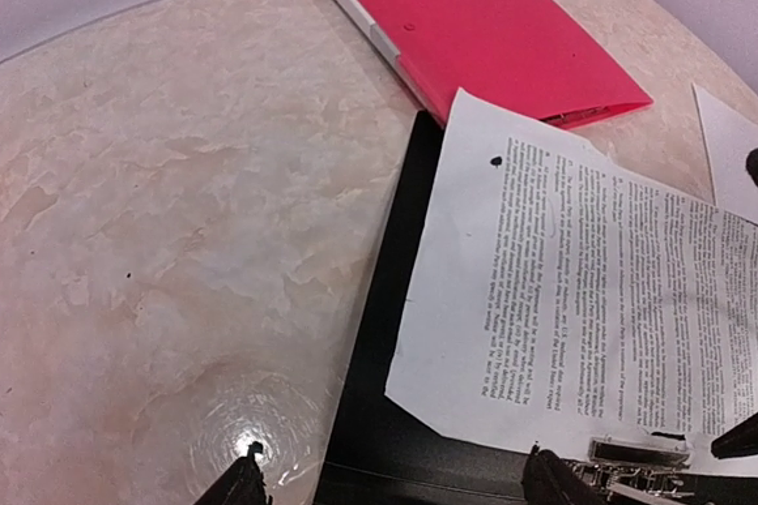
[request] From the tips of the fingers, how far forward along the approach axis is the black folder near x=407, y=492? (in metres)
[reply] Approx. 0.049 m.
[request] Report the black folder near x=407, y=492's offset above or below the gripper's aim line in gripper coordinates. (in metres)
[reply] 0.080 m down.
